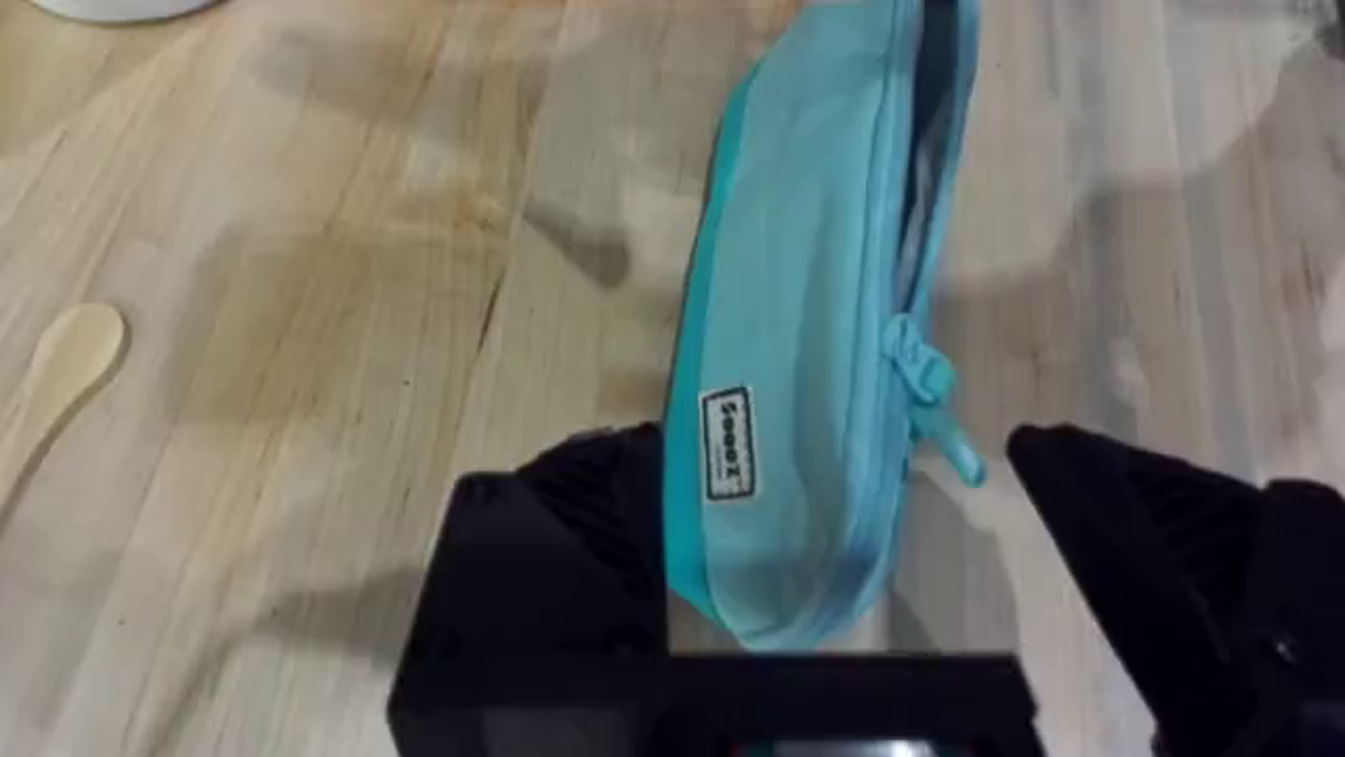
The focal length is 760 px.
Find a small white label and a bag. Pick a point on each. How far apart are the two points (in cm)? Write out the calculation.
Small white label: at (723, 440), depth ≈ 22.3 cm
Bag: at (829, 316), depth ≈ 20.1 cm
Difference in the image plane ≈ 4.3 cm
Depth difference = 22.3 − 20.1 = 2.2 cm
Straight-line distance = √(difference in the image plane² + depth difference²) = √(4.3² + 2.2²) = 4.8 cm
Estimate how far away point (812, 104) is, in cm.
23.6
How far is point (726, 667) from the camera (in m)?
0.11
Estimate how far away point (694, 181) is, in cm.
31.1
